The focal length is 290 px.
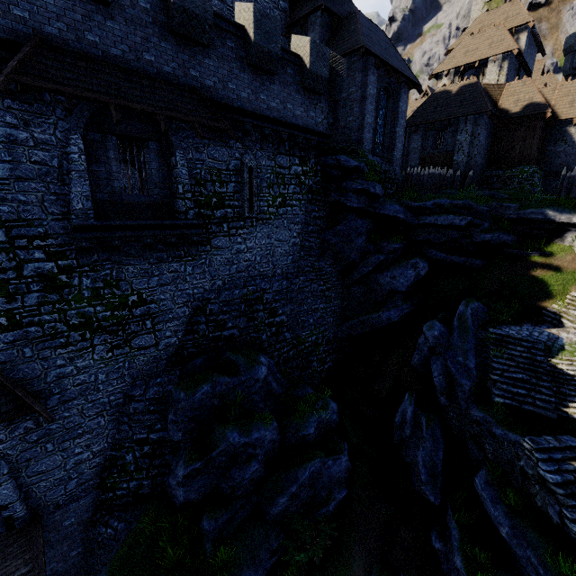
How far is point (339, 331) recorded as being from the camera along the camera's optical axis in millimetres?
18281

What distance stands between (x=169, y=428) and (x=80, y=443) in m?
3.09

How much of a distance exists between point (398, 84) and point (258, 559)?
25.7 meters

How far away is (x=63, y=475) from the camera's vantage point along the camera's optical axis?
10.2 m

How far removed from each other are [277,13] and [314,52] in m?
8.97

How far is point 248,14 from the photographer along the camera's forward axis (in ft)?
34.9

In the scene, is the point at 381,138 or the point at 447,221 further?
the point at 381,138

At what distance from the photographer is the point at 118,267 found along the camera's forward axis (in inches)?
394

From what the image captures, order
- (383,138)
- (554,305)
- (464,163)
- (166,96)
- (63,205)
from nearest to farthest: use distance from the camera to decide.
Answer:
(63,205)
(166,96)
(554,305)
(383,138)
(464,163)

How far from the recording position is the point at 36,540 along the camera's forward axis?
9.02 m

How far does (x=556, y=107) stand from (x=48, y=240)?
34.9 meters

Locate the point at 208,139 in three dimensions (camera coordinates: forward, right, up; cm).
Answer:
(1122, -310, 580)

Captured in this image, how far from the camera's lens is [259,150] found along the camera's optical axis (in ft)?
42.2

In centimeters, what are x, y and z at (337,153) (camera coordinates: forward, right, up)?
(1546, 263, 722)

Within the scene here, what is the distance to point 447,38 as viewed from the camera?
73.1m

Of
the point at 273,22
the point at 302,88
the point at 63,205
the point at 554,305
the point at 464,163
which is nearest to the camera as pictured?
the point at 63,205

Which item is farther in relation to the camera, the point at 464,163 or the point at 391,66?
the point at 464,163

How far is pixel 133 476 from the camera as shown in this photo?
36.8 ft

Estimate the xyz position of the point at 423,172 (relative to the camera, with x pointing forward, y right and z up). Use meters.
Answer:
(20.80, 9.78, 8.35)

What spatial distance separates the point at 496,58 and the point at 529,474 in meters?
31.7

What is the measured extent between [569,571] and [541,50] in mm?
41285

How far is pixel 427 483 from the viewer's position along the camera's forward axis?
1277 cm

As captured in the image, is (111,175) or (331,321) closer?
(111,175)
